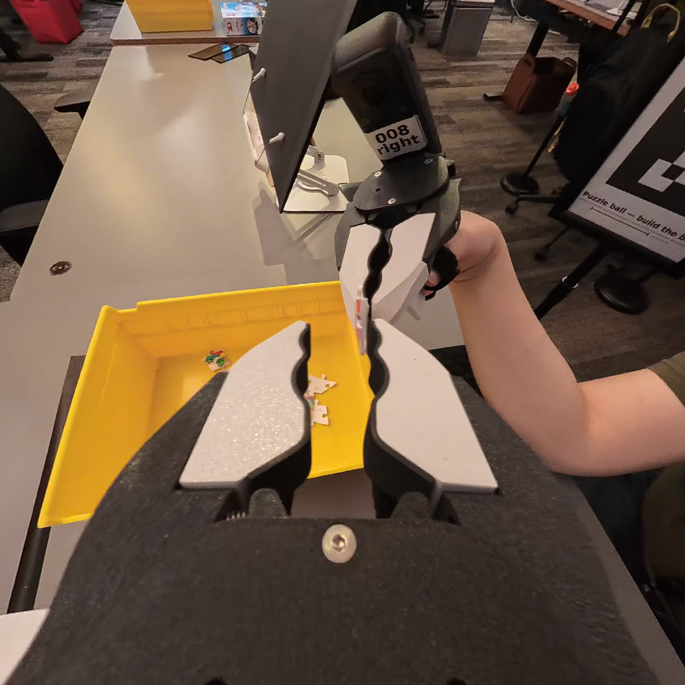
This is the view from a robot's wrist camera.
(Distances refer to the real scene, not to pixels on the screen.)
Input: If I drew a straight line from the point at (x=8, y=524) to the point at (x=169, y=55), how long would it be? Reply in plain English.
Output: As the crow flies, the point at (x=8, y=524) to the point at (x=169, y=55) is 1443 millimetres.
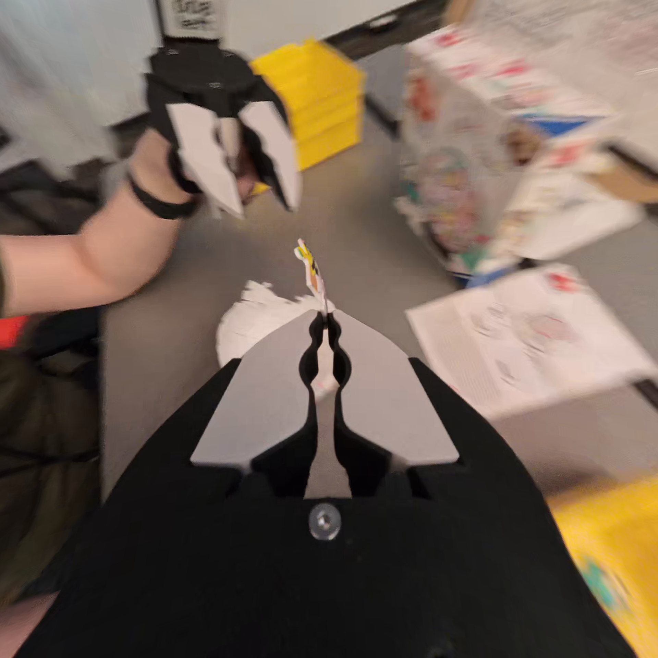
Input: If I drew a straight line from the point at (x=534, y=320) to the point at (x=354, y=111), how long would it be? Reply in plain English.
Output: As the crow flies, the point at (x=534, y=320) to the point at (x=354, y=111) is 430 millimetres.
